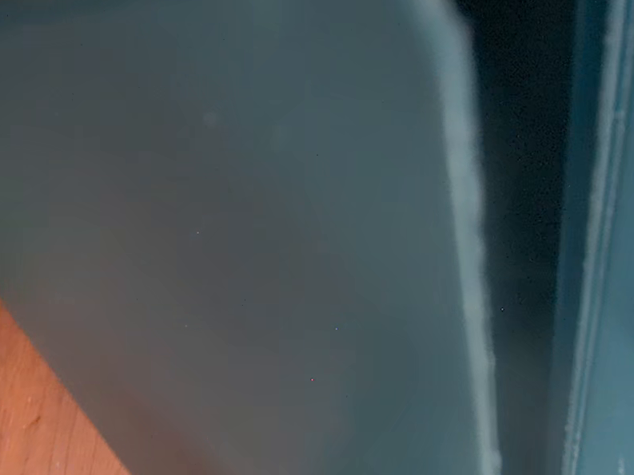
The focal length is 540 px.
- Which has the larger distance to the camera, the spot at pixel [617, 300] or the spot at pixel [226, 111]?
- the spot at pixel [617, 300]
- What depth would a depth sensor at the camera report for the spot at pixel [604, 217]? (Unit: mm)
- 99 mm
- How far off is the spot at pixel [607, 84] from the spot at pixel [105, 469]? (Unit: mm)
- 195 mm
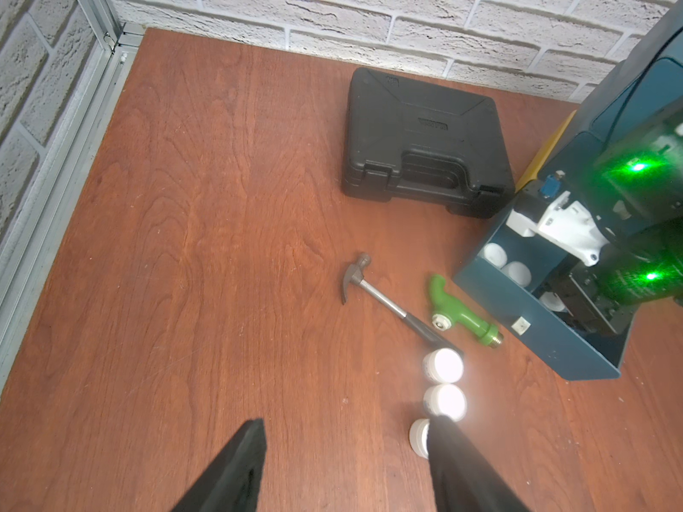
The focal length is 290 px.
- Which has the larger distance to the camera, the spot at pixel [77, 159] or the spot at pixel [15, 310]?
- the spot at pixel [77, 159]
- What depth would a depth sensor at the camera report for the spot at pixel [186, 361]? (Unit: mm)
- 300 mm
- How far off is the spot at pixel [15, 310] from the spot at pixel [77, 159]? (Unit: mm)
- 194 mm
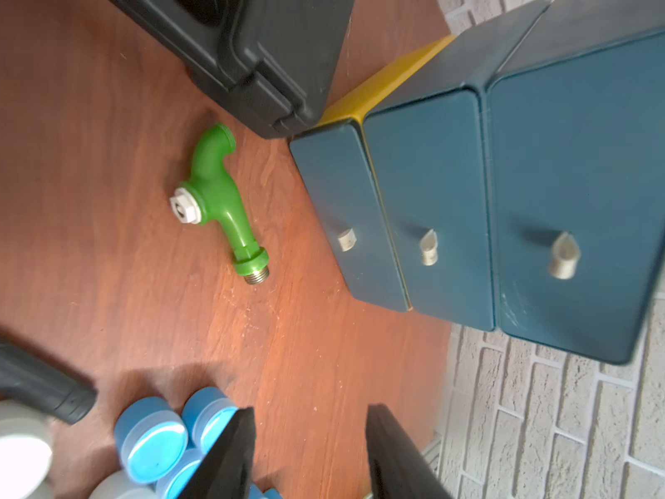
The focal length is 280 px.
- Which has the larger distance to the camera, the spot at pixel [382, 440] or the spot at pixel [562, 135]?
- the spot at pixel [562, 135]
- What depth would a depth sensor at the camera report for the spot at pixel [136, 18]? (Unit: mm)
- 134 mm
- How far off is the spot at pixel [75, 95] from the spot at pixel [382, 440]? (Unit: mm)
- 203 mm
